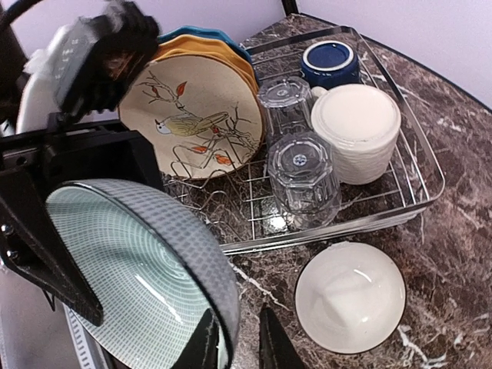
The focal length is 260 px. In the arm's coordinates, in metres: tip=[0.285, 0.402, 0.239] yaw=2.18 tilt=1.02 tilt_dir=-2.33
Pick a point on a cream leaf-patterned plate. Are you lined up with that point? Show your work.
Cream leaf-patterned plate: at (192, 105)
Going straight down, the gripper lands at: (239, 318)
Gap right in the image ~ -0.096 m
Gap up in the image ~ 0.256 m
Image right, in the arm's axes = (cos(yaw), sin(yaw)) = (cos(2.18), sin(2.18)) = (-0.572, 0.820)
Image up, in the arm's axes = (-sin(yaw), cos(yaw)) = (-0.820, -0.572)
Move = gap right * image right + gap up * image up = -0.096 * (-0.572, 0.820) + 0.256 * (-0.820, -0.572) = (-0.155, -0.225) m
New position = tip + move = (0.285, 0.402) + (-0.155, -0.225) = (0.130, 0.177) m
Length of the move = sqrt((-0.155)**2 + (-0.225)**2) = 0.273 m
Lined up (within 0.02 m)? 0.273 >= 0.02, so no
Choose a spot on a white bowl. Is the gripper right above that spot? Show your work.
White bowl: at (350, 294)
Going straight down, the gripper lands at: (239, 318)
Gap right in the image ~ 0.060 m
Gap up in the image ~ 0.024 m
Image right, in the arm's axes = (cos(yaw), sin(yaw)) = (cos(2.18), sin(2.18)) = (-0.572, 0.820)
Image up, in the arm's axes = (-sin(yaw), cos(yaw)) = (-0.820, -0.572)
Move = gap right * image right + gap up * image up = 0.060 * (-0.572, 0.820) + 0.024 * (-0.820, -0.572) = (-0.054, 0.035) m
New position = tip + move = (0.285, 0.402) + (-0.054, 0.035) = (0.231, 0.437) m
Length of the move = sqrt((-0.054)**2 + 0.035**2) = 0.064 m
Lined up (within 0.02 m)? 0.064 >= 0.02, so no
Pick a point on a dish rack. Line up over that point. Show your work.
Dish rack: at (234, 203)
Going straight down, the gripper lands at: (239, 318)
Gap right in the image ~ -0.083 m
Gap up in the image ~ 0.173 m
Image right, in the arm's axes = (cos(yaw), sin(yaw)) = (cos(2.18), sin(2.18)) = (-0.572, 0.820)
Image up, in the arm's axes = (-sin(yaw), cos(yaw)) = (-0.820, -0.572)
Move = gap right * image right + gap up * image up = -0.083 * (-0.572, 0.820) + 0.173 * (-0.820, -0.572) = (-0.094, -0.167) m
New position = tip + move = (0.285, 0.402) + (-0.094, -0.167) = (0.191, 0.235) m
Length of the move = sqrt((-0.094)**2 + (-0.167)**2) = 0.192 m
Already lined up (within 0.02 m)? 0.192 >= 0.02, so no
